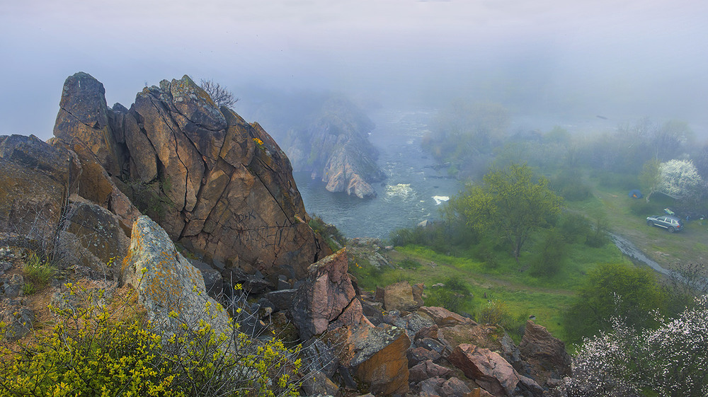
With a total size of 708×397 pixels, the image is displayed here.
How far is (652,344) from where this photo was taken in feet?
56.6

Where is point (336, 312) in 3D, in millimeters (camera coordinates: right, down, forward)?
(-735, 4827, 14312)

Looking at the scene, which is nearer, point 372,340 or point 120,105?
point 372,340

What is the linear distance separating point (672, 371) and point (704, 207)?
48.3 meters

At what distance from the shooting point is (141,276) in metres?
7.28

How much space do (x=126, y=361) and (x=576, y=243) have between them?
49.3m

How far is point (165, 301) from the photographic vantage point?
7.09m

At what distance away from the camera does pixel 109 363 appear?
4859mm

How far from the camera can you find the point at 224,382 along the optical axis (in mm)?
5254

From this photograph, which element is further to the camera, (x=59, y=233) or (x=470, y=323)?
(x=470, y=323)

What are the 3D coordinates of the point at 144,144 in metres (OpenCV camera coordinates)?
(-11.97, -3.11, 19.28)

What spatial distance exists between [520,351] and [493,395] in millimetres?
8471

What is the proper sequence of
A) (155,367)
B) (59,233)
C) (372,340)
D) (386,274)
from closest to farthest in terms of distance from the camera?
(155,367), (59,233), (372,340), (386,274)

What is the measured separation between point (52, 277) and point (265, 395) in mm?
5928

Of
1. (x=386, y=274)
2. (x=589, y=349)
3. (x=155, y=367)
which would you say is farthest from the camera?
(x=386, y=274)

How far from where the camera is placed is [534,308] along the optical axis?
30.3 metres

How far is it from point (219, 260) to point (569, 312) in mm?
26905

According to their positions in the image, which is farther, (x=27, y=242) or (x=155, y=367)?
(x=27, y=242)

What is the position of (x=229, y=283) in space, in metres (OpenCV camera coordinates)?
(-6.27, 4.27, 16.97)

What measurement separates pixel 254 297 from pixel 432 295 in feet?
59.3

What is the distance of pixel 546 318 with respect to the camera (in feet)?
93.8

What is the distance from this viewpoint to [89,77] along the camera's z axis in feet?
61.0

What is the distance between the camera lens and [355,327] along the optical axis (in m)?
13.1
